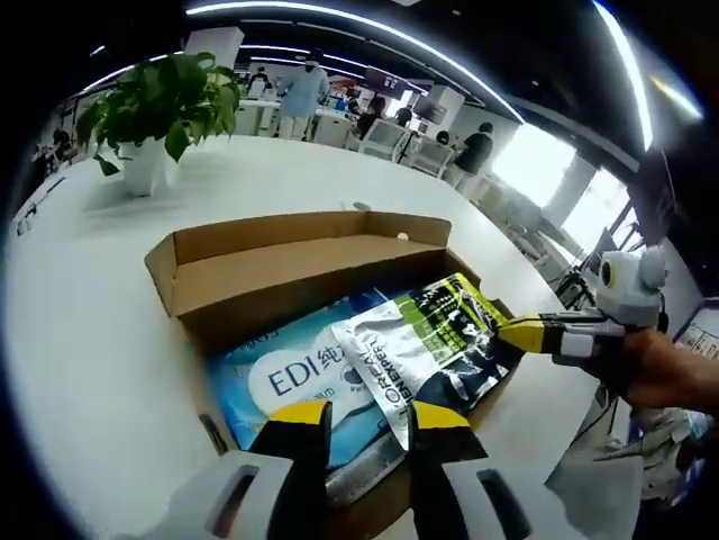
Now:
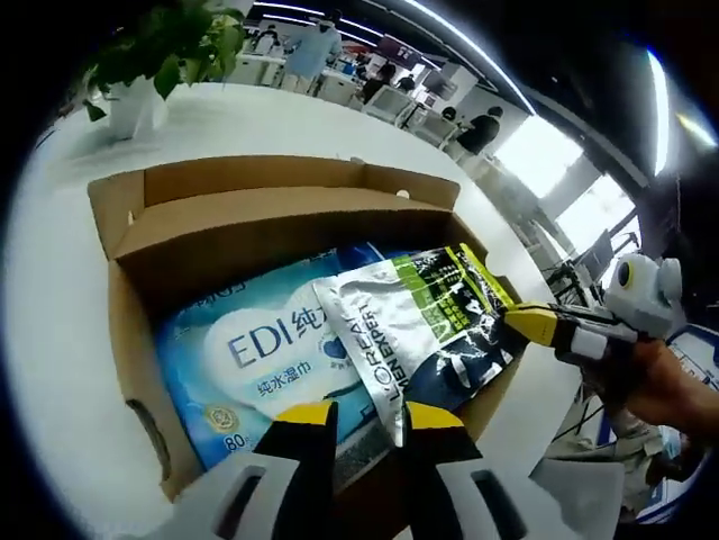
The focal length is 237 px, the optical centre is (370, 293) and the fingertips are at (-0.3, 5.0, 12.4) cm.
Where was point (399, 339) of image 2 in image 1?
[404, 365]
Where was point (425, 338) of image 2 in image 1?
[426, 362]
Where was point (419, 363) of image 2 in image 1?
[423, 383]
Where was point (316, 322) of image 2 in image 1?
[336, 357]
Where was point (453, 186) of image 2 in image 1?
[444, 224]
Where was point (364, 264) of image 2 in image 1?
[372, 307]
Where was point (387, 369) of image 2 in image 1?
[396, 390]
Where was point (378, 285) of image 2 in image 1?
[384, 322]
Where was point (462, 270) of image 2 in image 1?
[458, 298]
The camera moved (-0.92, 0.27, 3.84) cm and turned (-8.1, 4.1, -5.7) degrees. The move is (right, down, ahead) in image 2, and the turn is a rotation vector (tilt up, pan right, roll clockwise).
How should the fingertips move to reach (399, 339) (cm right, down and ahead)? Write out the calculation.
In image 1: (404, 365)
Lens distortion: small
With the camera's turn undone = (404, 365) rotated by (8.1, -4.1, 5.7) degrees = (381, 331)
Shift in x = 381 - 399 = -18 px
Pixels from centre = 381 - 370 = 11 px
Depth = (focal length * move right - pixels from centre * move ahead) / shift = (237 * (-0.92) - 11 * 3.84) / (-18) = (-218.04 - 42.24) / (-18) = -260.28 / (-18) = 14.5 cm
Right of the camera = (x - centre x) * depth / focal length = (399 - 370) * 14.5 / 237 = 1.8 cm
Down from the camera = (y - centre y) * depth / focal length = (339 - 293) * 14.5 / 237 = 2.8 cm
Offset = (right, down, depth) - fingertips = (1.8, 2.8, 14.5) - (-0.3, 5.0, 12.4) = (2.1, -2.2, 2.1) cm
Would the fingertips close on that exact spot? no
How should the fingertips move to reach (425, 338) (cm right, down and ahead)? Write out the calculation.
In image 1: (426, 362)
Lens distortion: small
With the camera's turn undone = (426, 362) rotated by (8.1, -4.1, 5.7) degrees = (402, 330)
Shift in x = 402 - 425 = -23 px
Pixels from centre = 402 - 370 = 32 px
Depth = (focal length * move right - pixels from centre * move ahead) / shift = (237 * (-0.92) - 32 * 3.84) / (-23) = (-218.04 - 122.88) / (-23) = -340.92 / (-23) = 14.8 cm
Right of the camera = (x - centre x) * depth / focal length = (425 - 370) * 14.8 / 237 = 3.4 cm
Down from the camera = (y - centre y) * depth / focal length = (338 - 293) * 14.8 / 237 = 2.8 cm
Offset = (right, down, depth) - fingertips = (3.4, 2.8, 14.8) - (-0.3, 5.0, 12.4) = (3.7, -2.2, 2.4) cm
Would the fingertips close on that exact spot? no
